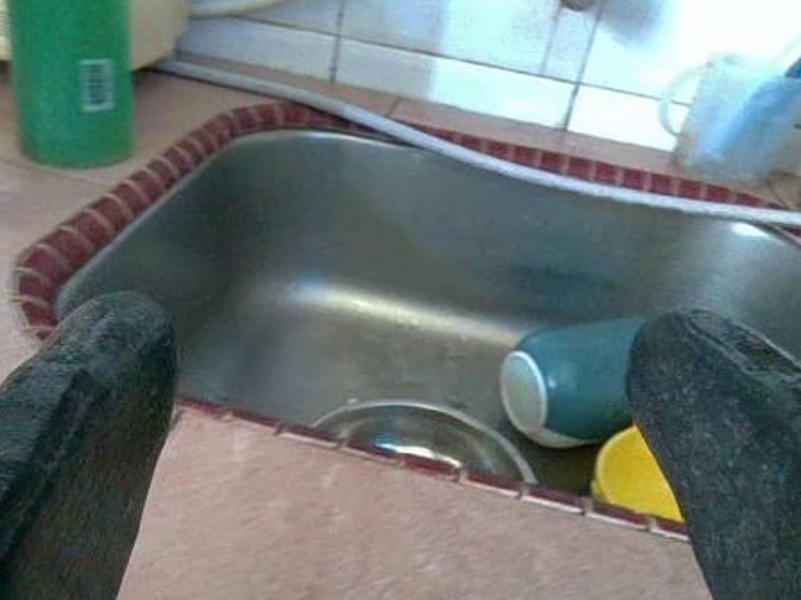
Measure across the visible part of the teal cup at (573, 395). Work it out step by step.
Real size ~ 8.2 cm
Edge pixels: (569, 324), (577, 445)
Size in the image = sqrt((577 - 569)**2 + (445 - 324)**2) = 121 px
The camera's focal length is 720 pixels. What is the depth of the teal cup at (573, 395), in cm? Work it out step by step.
Distance = focal length * real size / size in the image = 720 * 8.2 / 121 = 48.8 cm
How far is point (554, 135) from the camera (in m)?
0.555
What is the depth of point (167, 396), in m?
0.098
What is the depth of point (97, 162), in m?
0.384
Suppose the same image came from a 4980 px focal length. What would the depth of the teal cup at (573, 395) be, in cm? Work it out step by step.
Distance = focal length * real size / size in the image = 4980 * 8.2 / 121 = 337.5 cm
